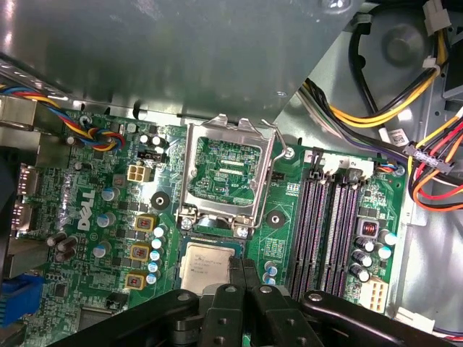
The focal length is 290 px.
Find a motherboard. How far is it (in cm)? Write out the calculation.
Location: (140, 220)
Opposite edges: (17, 231), (401, 201)
Size in the image = sqrt((401 - 17)**2 + (231 - 201)**2) = 385 px
Physical size ~ 24.9 cm
Distance = focal length * physical size / size in the image = 290 * 24.9 / 385 = 18.8 cm
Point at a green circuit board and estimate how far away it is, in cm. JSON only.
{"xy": [89, 277], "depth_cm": 18.5}
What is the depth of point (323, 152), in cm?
17.5
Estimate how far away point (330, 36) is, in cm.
6.9
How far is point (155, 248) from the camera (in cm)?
17.7
